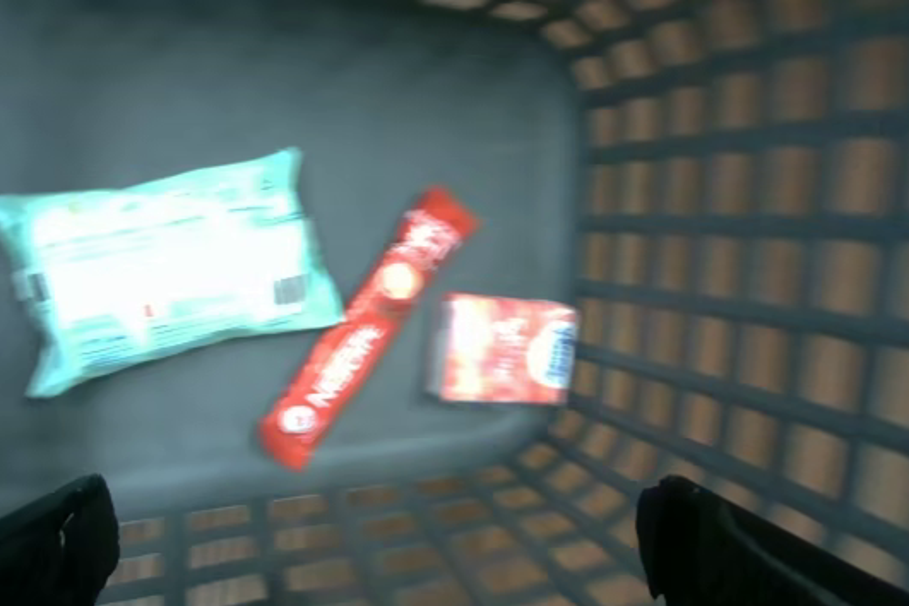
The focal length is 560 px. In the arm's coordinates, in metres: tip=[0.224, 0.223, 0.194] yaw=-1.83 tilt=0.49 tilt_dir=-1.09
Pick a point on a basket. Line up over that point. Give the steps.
Basket: pixel (704, 129)
Where the gripper would land: (246, 336)
Gap right in the image ~ 0.187 m
Gap up in the image ~ 0.093 m
Image right, in the arm's axes = (cos(yaw), sin(yaw)) = (cos(-1.83), sin(-1.83)) = (-0.256, -0.967)
Image up, in the arm's axes = (-sin(yaw), cos(yaw)) = (0.967, -0.256)
Move = gap right * image right + gap up * image up = 0.187 * (-0.256, -0.967) + 0.093 * (0.967, -0.256) = (0.042, -0.205) m
Goal = tip + move = (0.224, 0.223) + (0.042, -0.205) = (0.266, 0.018) m
Length of the move = sqrt(0.042**2 + (-0.205)**2) = 0.209 m
Already lined up (within 0.02 m)? 0.209 >= 0.02, so no
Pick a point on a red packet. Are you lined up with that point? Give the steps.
Red packet: pixel (439, 225)
Where the gripper would land: (246, 336)
Gap right in the image ~ 0.097 m
Gap up in the image ~ 0.051 m
Image right, in the arm's axes = (cos(yaw), sin(yaw)) = (cos(-1.83), sin(-1.83)) = (-0.256, -0.967)
Image up, in the arm's axes = (-sin(yaw), cos(yaw)) = (0.967, -0.256)
Move = gap right * image right + gap up * image up = 0.097 * (-0.256, -0.967) + 0.051 * (0.967, -0.256) = (0.024, -0.107) m
Goal = tip + move = (0.224, 0.223) + (0.024, -0.107) = (0.248, 0.116) m
Length of the move = sqrt(0.024**2 + (-0.107)**2) = 0.110 m
Lined up (within 0.02 m)? 0.110 >= 0.02, so no
